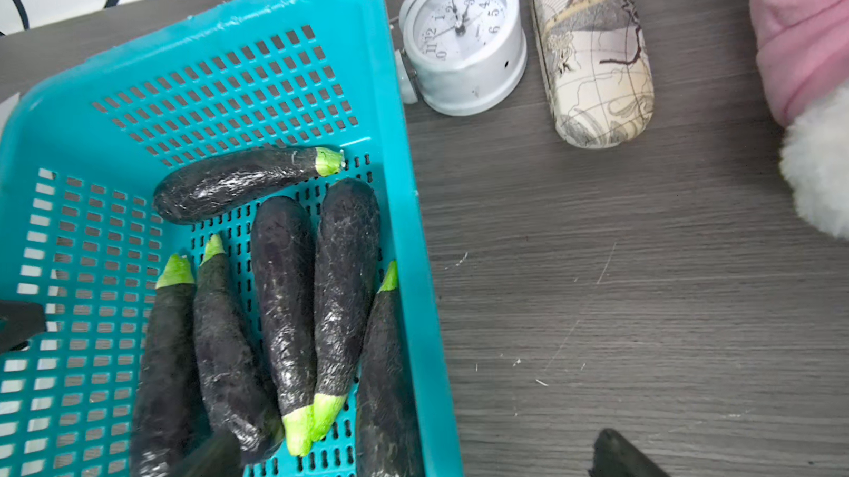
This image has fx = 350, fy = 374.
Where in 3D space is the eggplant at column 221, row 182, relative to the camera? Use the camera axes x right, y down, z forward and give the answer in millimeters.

(-161, -45, 279)

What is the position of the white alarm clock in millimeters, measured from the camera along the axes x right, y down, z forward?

(24, -145, 247)

